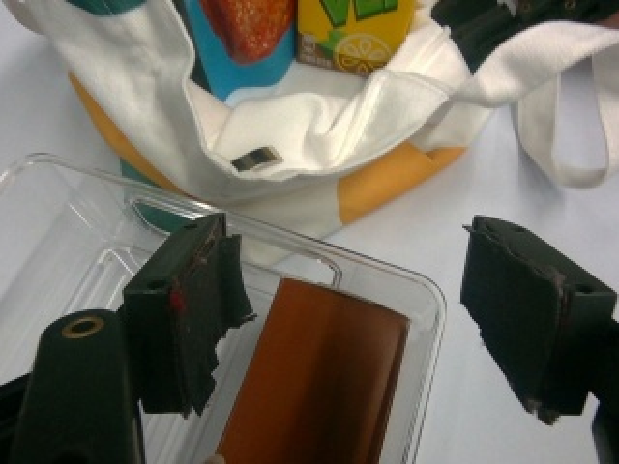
| point [55, 109] depth value | 256 mm |
| 3D dist point [558, 126] to the brown packet at [316, 377] | 229 mm |
| lens-to-brown packet at [316, 377] distance | 137 mm |
